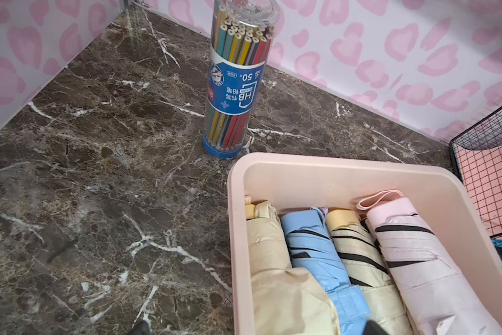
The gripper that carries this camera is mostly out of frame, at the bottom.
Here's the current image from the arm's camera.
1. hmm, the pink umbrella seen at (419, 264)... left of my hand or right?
right
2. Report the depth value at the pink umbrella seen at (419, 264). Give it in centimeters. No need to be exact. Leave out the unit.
26
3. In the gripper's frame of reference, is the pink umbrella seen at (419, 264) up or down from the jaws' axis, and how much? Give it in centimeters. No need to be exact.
9 down
